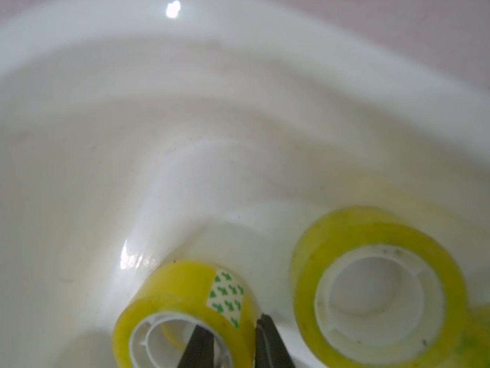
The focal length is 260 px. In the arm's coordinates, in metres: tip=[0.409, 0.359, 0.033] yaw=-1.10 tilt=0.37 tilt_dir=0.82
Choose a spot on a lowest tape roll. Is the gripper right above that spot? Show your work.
Lowest tape roll: at (380, 300)
Going straight down, the gripper lands at: (232, 331)
Gap right in the picture ≈ 0.053 m
Gap up in the picture ≈ 0.010 m
Picture right, in the arm's axes = (cos(yaw), sin(yaw)) = (cos(-1.10), sin(-1.10)) = (0.454, -0.891)
Picture up, in the arm's axes = (-sin(yaw), cos(yaw)) = (0.891, 0.454)
Move = gap right × picture right + gap up × picture up = 0.053 × (0.454, -0.891) + 0.010 × (0.891, 0.454) = (0.033, -0.043) m
Goal = tip + move = (0.409, 0.359) + (0.033, -0.043) = (0.442, 0.316) m
Length of the move = √(0.033² + (-0.043)²) = 0.054 m
Lined up (within 0.02 m)? 0.054 ≥ 0.02, so no
